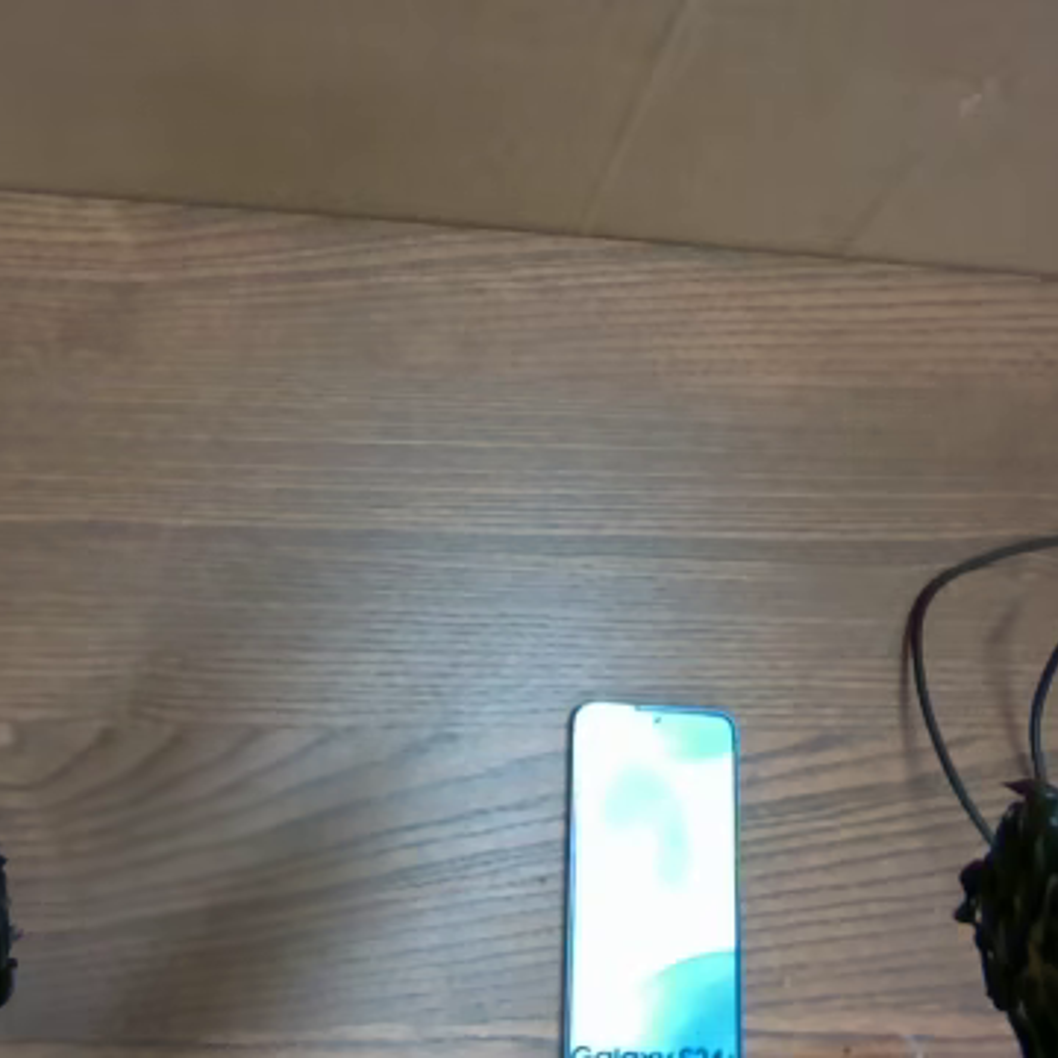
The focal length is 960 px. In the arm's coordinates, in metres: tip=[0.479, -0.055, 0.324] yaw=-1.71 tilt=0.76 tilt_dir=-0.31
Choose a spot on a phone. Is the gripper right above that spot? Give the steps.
Phone: at (650, 968)
Going straight down, the gripper lands at: (331, 827)
Error right in the picture ≈ 0.136 m
Error up in the picture ≈ -0.056 m
Picture right, in the arm's axes = (cos(yaw), sin(yaw)) = (cos(-1.71), sin(-1.71)) = (-0.139, -0.990)
Picture up, in the arm's axes = (-sin(yaw), cos(yaw)) = (0.990, -0.139)
Move = error right × picture right + error up × picture up = 0.136 × (-0.139, -0.990) + (-0.056) × (0.990, -0.139) = (-0.074, -0.127) m
New position = tip + move = (0.479, -0.055) + (-0.074, -0.127) = (0.405, -0.182) m
Distance to move = √((-0.074)² + (-0.127)²) = 0.147 m
Lined up (within 0.02 m)? 0.147 ≥ 0.02, so no
